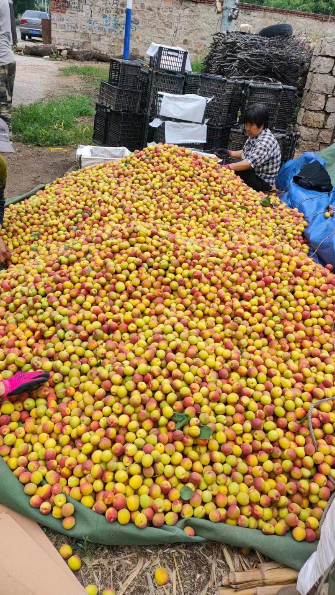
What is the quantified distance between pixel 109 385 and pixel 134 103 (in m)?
6.56

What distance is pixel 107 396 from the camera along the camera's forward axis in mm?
2297

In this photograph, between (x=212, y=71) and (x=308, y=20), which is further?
(x=308, y=20)

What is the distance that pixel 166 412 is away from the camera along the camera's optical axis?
2240 millimetres

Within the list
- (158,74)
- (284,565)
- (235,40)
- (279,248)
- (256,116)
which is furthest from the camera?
(235,40)

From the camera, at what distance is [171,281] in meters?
2.96

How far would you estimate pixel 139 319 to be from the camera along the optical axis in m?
2.70

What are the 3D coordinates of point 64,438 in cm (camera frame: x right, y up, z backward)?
(-58, -79, -222)

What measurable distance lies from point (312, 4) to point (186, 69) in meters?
27.2

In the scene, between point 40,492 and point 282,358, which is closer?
point 40,492

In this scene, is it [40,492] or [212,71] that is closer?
[40,492]

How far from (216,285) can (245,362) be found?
0.69m

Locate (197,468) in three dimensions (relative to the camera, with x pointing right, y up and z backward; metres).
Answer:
(0.17, -0.93, -2.16)

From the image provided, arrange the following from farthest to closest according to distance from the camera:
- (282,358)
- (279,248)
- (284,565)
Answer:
(279,248) → (282,358) → (284,565)

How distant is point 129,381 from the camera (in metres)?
2.29

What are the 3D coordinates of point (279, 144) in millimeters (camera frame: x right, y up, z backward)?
(1883, 2590, -6676)

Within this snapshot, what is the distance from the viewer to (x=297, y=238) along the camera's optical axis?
162 inches

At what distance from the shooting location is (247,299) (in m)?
2.95

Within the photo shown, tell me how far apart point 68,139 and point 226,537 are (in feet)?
27.6

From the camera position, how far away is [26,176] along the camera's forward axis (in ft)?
21.5

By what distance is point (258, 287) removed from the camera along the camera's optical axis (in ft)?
10.1

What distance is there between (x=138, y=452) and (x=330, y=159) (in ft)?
18.6

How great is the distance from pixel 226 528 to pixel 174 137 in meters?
5.96
